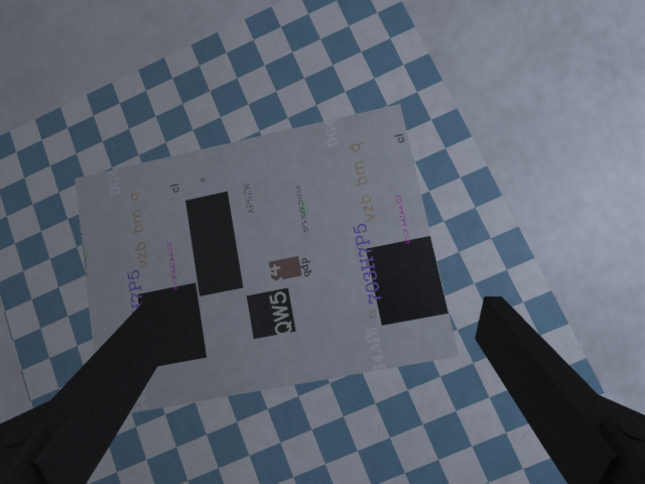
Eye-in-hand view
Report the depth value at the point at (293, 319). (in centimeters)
27.0 cm
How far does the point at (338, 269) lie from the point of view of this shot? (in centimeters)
27.1 cm
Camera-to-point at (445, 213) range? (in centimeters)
26.8 cm
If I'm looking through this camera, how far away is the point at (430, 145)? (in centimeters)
27.4 cm
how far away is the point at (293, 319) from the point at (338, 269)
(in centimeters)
5.4 cm
